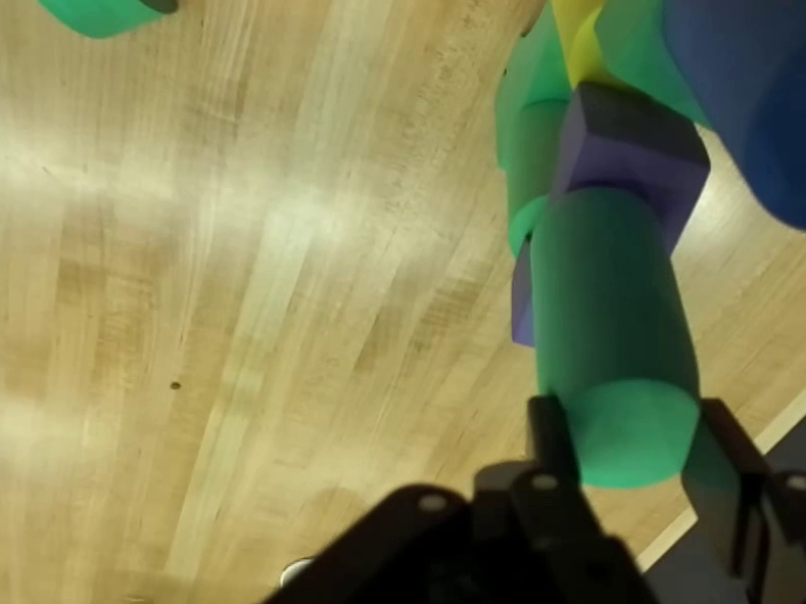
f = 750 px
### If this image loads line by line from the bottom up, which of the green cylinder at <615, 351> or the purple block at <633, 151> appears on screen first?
The green cylinder

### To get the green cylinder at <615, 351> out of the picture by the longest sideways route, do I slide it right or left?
Left

